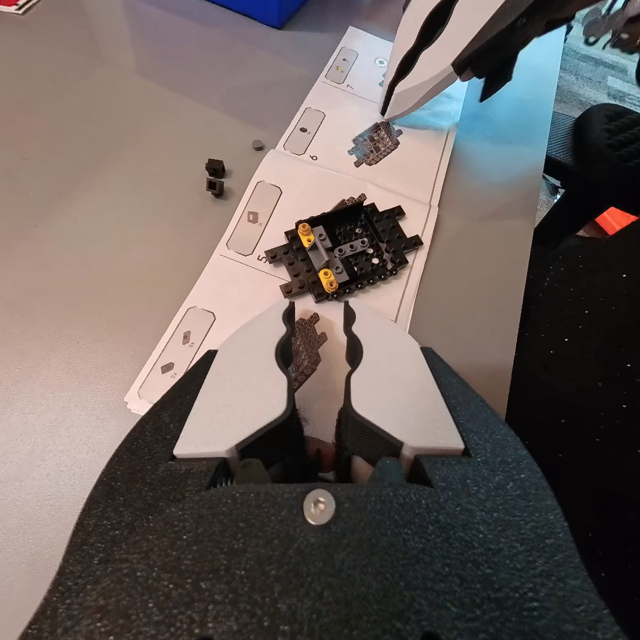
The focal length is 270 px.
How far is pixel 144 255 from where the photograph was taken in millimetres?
162

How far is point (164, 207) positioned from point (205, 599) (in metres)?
0.20

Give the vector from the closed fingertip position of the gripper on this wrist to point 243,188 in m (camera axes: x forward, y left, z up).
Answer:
(0.043, 0.053, 0.083)

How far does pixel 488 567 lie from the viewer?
0.04 m

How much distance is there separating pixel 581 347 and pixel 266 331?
0.19 m

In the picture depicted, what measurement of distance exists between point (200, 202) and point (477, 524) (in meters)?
0.20

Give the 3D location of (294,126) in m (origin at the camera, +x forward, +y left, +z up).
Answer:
(0.212, 0.020, 0.153)

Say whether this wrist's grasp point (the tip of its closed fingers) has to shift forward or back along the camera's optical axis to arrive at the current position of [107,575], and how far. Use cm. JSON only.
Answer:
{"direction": "back", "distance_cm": 10.2}

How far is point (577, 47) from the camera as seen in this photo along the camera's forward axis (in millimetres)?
1689

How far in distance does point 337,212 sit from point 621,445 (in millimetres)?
194

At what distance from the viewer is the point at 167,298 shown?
0.15 meters

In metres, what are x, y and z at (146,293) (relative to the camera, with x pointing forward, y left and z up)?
(0.154, 0.099, 0.015)

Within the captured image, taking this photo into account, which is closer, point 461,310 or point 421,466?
point 421,466

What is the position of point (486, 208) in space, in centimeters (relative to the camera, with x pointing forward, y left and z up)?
(20.5, -12.7, 8.5)

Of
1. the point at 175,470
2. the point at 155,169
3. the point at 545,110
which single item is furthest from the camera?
the point at 545,110

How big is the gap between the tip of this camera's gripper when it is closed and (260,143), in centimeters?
14.1

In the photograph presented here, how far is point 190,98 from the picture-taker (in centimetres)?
21.2

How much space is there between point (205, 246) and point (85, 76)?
18.4 centimetres

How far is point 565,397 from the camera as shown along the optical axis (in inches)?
6.02

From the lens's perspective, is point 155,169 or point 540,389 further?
point 155,169

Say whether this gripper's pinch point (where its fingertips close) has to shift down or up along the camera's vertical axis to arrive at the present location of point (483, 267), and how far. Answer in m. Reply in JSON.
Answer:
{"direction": "up", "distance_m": 0.028}

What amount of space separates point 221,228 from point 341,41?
242 millimetres

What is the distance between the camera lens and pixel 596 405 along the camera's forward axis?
14.5 cm

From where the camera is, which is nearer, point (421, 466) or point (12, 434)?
point (421, 466)

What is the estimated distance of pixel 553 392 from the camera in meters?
0.16

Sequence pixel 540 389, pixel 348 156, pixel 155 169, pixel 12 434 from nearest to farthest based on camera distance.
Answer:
pixel 12 434
pixel 540 389
pixel 155 169
pixel 348 156

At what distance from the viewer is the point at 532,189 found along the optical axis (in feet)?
0.72
